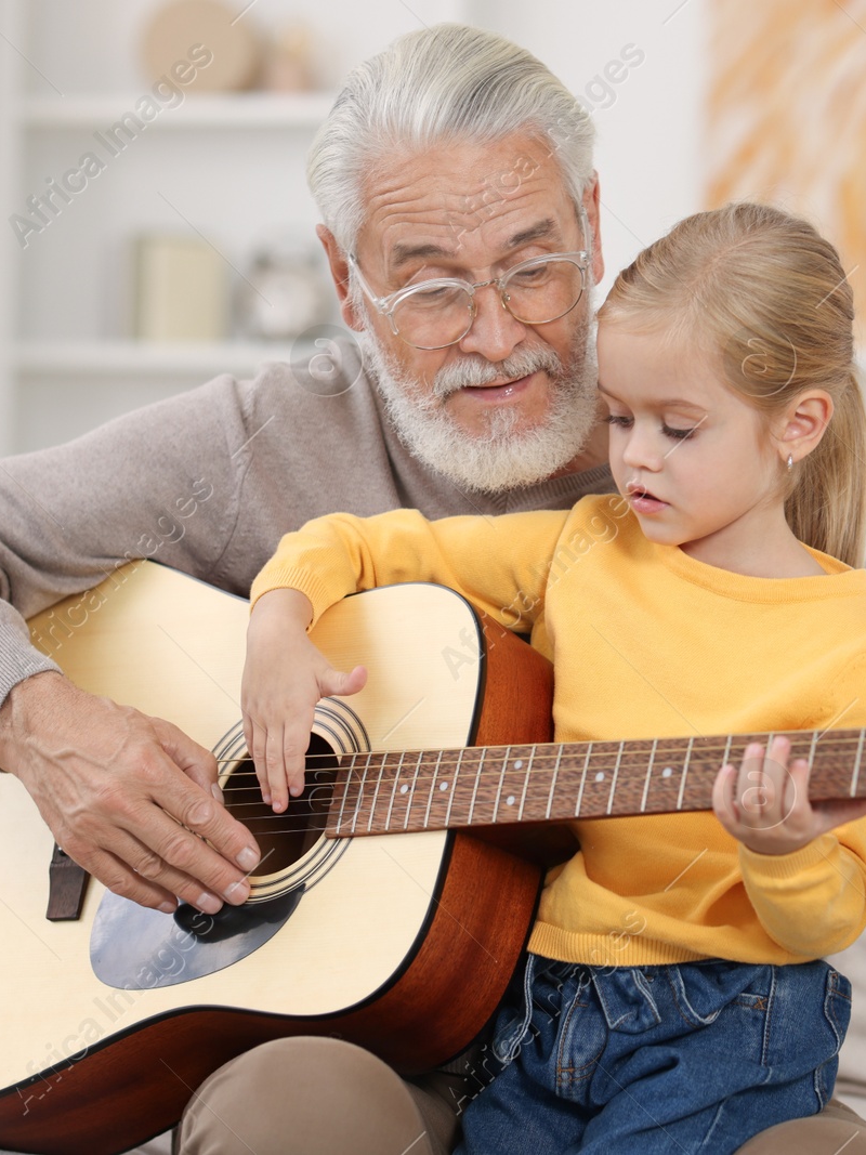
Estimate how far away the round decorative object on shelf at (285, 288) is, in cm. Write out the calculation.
Opposite edges: (238, 295), (331, 295)
Actual span ≈ 22.6 cm
Span in pixels = 331 - 238 = 93 px
Focal length ≈ 1460 px
Depth = focal length * actual span / span in pixels = 1460 * 22.6 / 93 = 354.8 cm
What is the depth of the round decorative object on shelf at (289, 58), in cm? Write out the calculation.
Opposite edges: (289, 24), (289, 93)
Actual span ≈ 17.1 cm
Span in pixels = 93 - 24 = 69 px
Depth = focal length * actual span / span in pixels = 1460 * 17.1 / 69 = 361.8 cm
